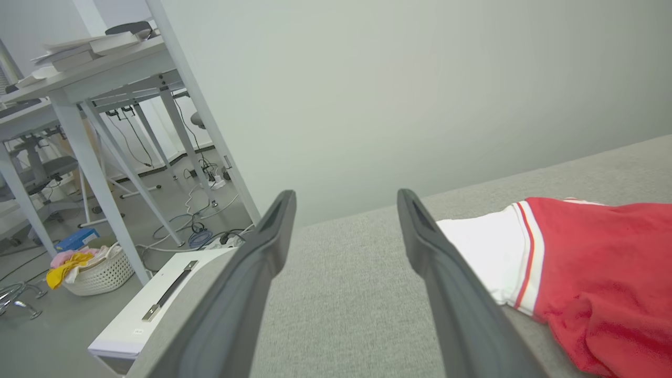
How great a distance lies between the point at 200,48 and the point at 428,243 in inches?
23.94

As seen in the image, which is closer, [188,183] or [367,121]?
[367,121]

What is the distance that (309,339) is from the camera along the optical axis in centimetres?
24.8

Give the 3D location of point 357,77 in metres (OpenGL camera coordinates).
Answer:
(0.049, 0.221, -0.546)

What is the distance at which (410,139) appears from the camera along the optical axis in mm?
613

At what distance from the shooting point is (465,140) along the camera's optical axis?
61.4cm

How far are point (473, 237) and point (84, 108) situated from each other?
1.406m

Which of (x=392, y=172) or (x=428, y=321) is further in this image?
(x=392, y=172)

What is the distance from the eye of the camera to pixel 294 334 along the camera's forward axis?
25.9 centimetres

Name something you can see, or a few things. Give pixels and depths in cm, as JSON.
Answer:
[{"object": "pale wall", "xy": [419, 79], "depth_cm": 55.0}, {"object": "box", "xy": [158, 300], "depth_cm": 66.7}, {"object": "garment", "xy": [604, 262], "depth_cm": 19.4}]

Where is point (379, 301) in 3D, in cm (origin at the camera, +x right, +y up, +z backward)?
(4.7, -12.5, -26.3)

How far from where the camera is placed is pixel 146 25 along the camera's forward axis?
1.910ft

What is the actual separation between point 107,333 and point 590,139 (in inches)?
51.10

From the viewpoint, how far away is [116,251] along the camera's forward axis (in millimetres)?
1078

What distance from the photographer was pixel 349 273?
1.011ft

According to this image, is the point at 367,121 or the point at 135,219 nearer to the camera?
the point at 367,121

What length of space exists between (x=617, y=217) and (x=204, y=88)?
2.253ft

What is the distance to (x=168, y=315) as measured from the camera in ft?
1.206
